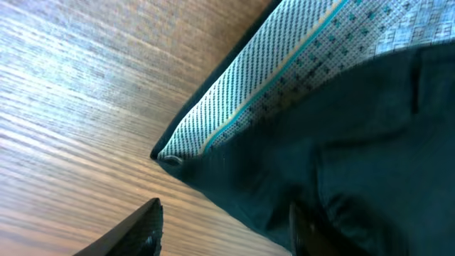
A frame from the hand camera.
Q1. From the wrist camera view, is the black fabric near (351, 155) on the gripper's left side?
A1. No

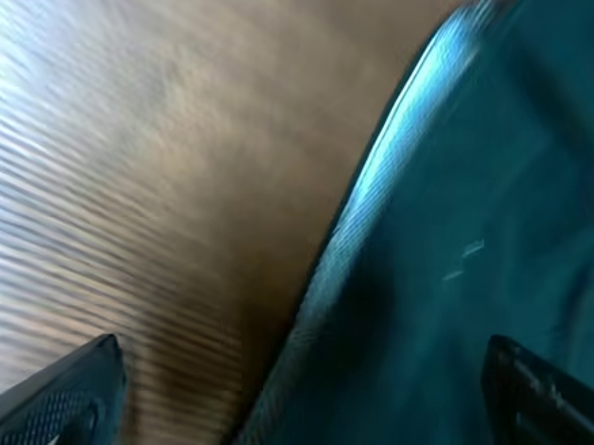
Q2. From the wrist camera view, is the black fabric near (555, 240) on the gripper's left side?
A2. No

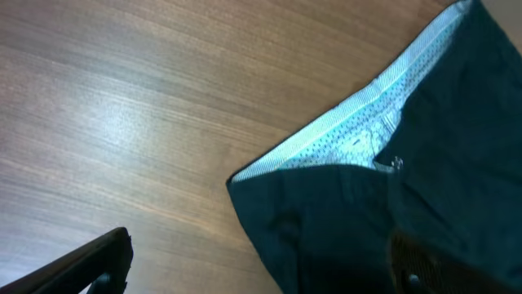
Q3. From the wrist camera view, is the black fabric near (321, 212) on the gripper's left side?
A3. No

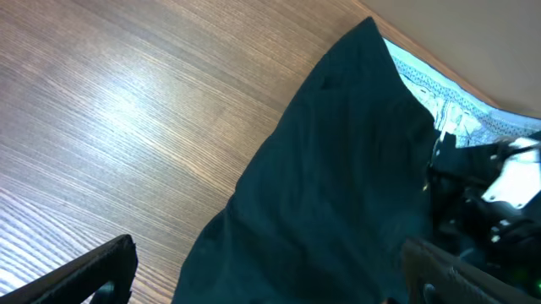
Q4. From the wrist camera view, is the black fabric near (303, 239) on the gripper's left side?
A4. No

